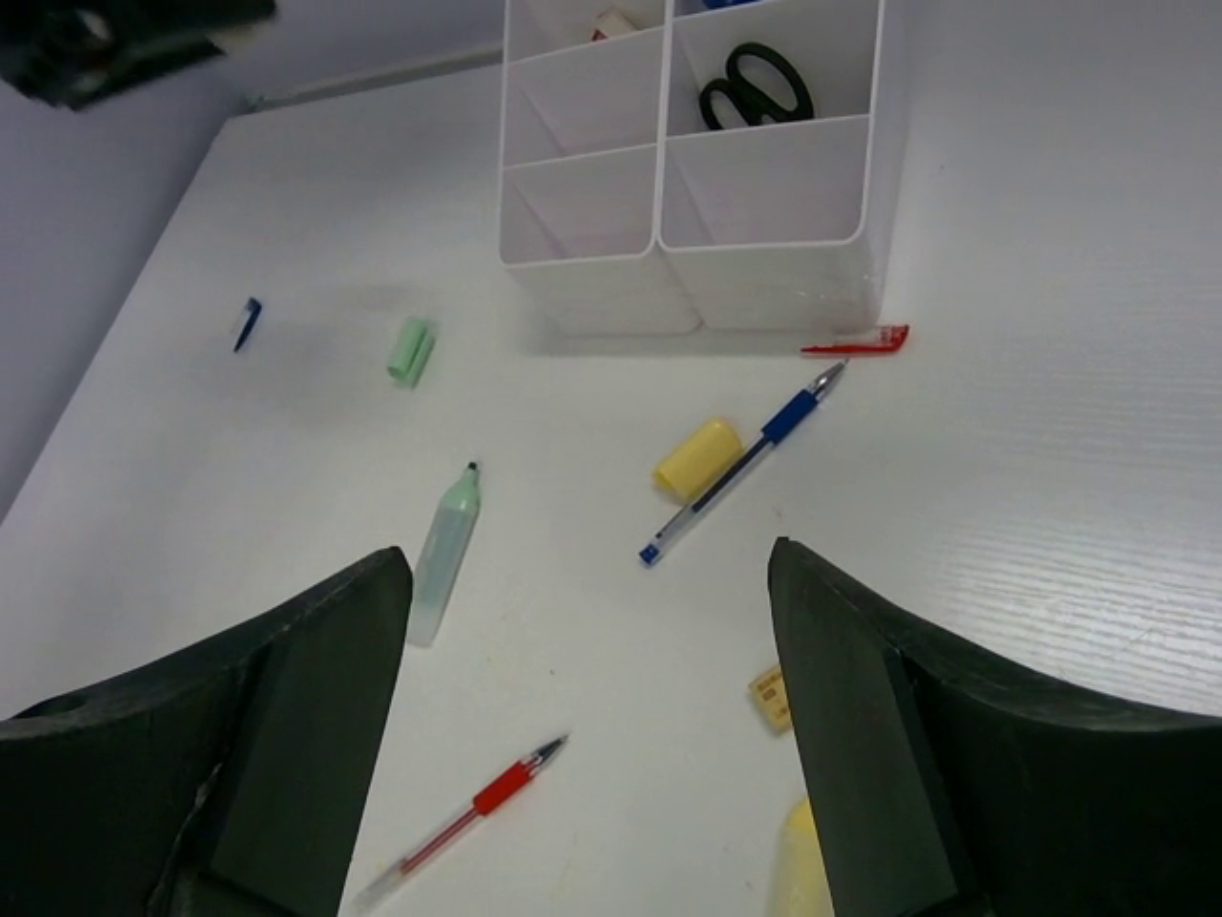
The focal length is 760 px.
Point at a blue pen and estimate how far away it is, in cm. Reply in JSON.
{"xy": [808, 400], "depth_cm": 35.7}
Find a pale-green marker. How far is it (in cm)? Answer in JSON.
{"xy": [455, 516], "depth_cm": 41.7}
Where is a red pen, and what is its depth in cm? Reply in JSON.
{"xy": [524, 772], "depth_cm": 34.5}
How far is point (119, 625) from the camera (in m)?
0.523
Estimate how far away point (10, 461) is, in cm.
67.2
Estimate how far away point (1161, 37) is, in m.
0.360
